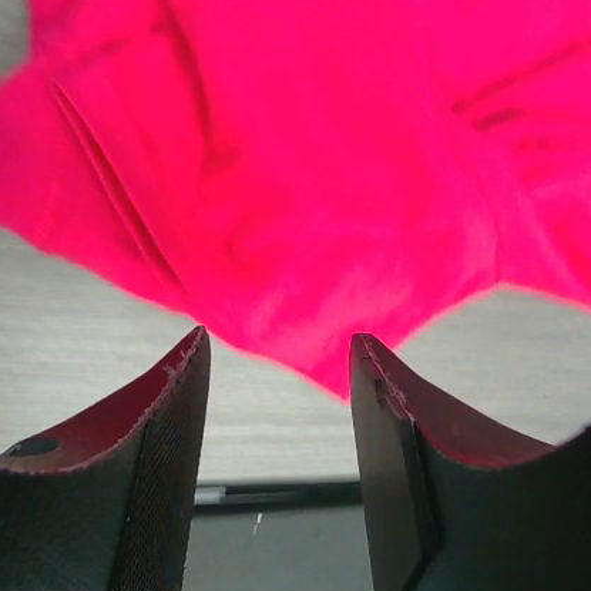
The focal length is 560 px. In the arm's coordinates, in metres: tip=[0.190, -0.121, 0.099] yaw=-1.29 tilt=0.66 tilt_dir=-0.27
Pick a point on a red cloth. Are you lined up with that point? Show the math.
Red cloth: pixel (309, 137)
Where the gripper would land if lowered straight down: (212, 262)
Gap right in the image ≈ 0.040 m
Gap up in the image ≈ 0.046 m
Image right, in the arm's axes = (cos(yaw), sin(yaw)) = (cos(-1.29), sin(-1.29)) = (0.277, -0.961)
Image up, in the arm's axes = (-sin(yaw), cos(yaw)) = (0.961, 0.277)
Move = gap right * image right + gap up * image up = 0.040 * (0.277, -0.961) + 0.046 * (0.961, 0.277) = (0.055, -0.026) m
Goal = tip + move = (0.190, -0.121) + (0.055, -0.026) = (0.245, -0.147) m
Distance to move = sqrt(0.055^2 + (-0.026)^2) = 0.061 m
Lined up (within 0.02 m)? 0.061 >= 0.02, so no
